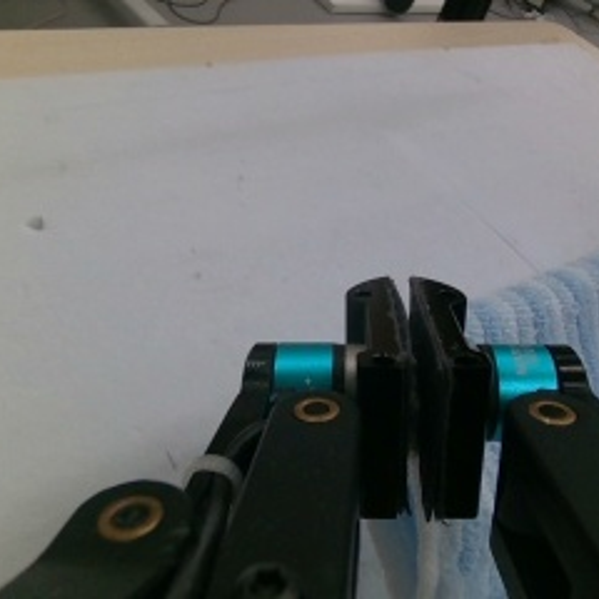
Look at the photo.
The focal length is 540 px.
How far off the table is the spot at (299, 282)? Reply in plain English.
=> It's 0.0 cm up.
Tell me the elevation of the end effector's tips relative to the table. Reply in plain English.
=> The drop is 6.9 cm.
